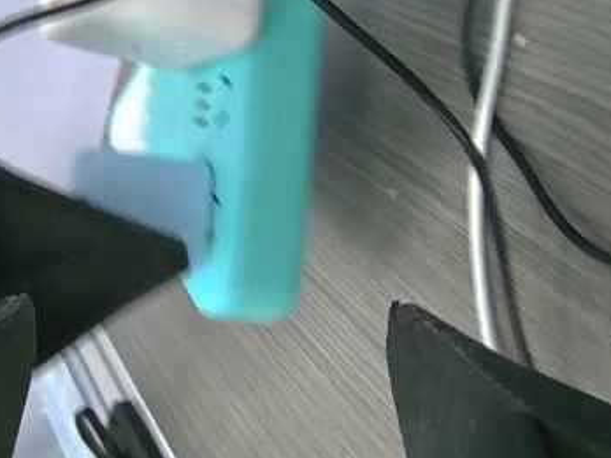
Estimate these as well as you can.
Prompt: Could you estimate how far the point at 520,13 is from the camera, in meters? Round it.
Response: 0.24 meters

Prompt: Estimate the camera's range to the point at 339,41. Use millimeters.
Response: 302 millimeters

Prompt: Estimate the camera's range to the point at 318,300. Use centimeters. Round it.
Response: 31 centimeters

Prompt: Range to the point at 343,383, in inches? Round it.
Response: 12 inches

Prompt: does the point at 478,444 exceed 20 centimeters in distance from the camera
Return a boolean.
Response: False

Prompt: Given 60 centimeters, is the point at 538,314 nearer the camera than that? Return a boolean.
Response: True

